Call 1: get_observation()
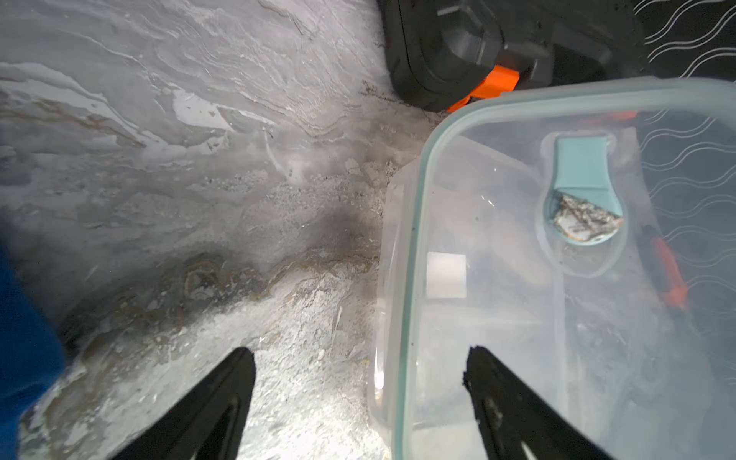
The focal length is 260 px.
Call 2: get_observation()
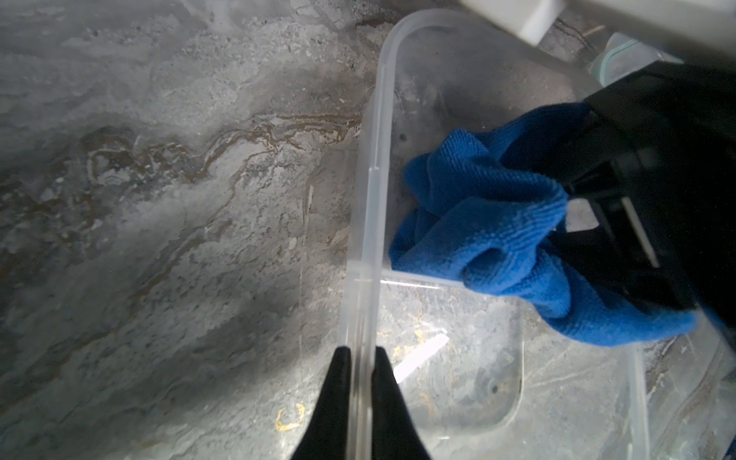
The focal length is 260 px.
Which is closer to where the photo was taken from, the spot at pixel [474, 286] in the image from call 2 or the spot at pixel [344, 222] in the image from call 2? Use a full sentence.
In the depth comparison of the spot at pixel [474, 286] in the image from call 2 and the spot at pixel [344, 222] in the image from call 2, the closer one is the spot at pixel [474, 286] in the image from call 2.
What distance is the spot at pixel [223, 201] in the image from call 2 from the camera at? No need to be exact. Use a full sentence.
From the lens, the spot at pixel [223, 201] in the image from call 2 is about 126 mm away.
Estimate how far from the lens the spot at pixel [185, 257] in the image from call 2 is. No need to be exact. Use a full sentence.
From the lens, the spot at pixel [185, 257] in the image from call 2 is about 119 mm away.
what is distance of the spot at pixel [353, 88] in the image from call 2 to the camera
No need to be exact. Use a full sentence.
The distance between the lens and the spot at pixel [353, 88] in the image from call 2 is 154 mm.
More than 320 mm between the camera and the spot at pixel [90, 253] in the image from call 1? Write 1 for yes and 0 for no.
0
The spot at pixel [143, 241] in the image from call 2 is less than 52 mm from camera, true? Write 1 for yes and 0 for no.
0
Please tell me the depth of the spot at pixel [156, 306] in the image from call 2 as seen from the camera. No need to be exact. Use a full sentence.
The distance from the camera to the spot at pixel [156, 306] in the image from call 2 comes out to 113 mm.
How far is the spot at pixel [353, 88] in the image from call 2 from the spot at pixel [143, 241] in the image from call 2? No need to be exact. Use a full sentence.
The actual distance between the spot at pixel [353, 88] in the image from call 2 and the spot at pixel [143, 241] in the image from call 2 is close to 130 mm.
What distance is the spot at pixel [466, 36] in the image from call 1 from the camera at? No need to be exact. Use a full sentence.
In camera coordinates, the spot at pixel [466, 36] in the image from call 1 has a depth of 177 mm.
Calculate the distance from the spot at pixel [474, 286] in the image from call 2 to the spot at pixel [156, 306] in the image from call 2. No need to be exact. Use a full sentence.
A string stretched from the spot at pixel [474, 286] in the image from call 2 to the spot at pixel [156, 306] in the image from call 2 would measure 133 mm.
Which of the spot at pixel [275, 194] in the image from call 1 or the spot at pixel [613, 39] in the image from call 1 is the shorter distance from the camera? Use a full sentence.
For the spot at pixel [275, 194] in the image from call 1 versus the spot at pixel [613, 39] in the image from call 1, closer to the camera is the spot at pixel [275, 194] in the image from call 1.
